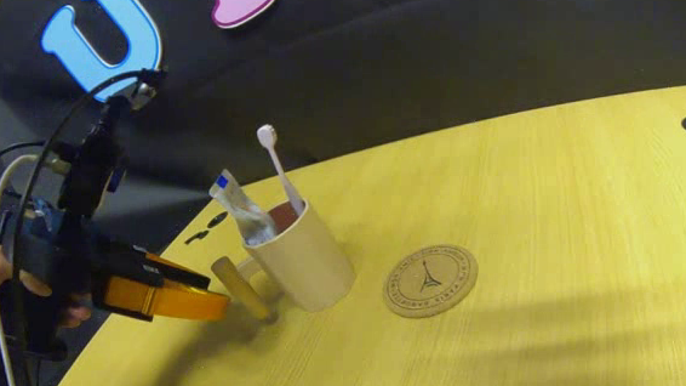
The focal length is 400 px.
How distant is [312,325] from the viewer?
0.369 meters

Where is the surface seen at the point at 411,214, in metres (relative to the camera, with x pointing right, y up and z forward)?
(0.080, -0.028, 0.451)

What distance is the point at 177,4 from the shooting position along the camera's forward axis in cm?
52.5

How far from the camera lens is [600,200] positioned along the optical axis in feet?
1.018

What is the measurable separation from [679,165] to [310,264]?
0.393 m

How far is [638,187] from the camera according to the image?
295mm

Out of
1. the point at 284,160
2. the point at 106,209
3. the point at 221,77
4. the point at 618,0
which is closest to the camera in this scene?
the point at 618,0

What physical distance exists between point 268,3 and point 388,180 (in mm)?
349

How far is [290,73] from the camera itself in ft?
1.941

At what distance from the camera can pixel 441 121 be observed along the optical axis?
59.1cm

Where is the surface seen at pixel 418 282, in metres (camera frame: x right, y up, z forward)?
(0.070, -0.093, 0.347)

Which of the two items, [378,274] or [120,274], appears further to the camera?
[378,274]

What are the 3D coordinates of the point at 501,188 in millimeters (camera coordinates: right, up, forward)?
(174, 8, 407)

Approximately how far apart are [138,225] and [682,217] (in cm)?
111.0

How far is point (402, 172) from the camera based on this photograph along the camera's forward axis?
0.550 m

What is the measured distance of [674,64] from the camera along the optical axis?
0.373m

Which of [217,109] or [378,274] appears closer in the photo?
[378,274]

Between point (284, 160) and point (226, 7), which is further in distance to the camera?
point (284, 160)

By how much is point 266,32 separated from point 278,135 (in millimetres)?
222

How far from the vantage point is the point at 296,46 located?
553mm

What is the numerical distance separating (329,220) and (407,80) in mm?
259

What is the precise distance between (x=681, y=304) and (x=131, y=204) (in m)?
1.086

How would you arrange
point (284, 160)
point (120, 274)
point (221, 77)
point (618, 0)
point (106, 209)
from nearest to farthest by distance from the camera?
point (120, 274) < point (618, 0) < point (221, 77) < point (284, 160) < point (106, 209)
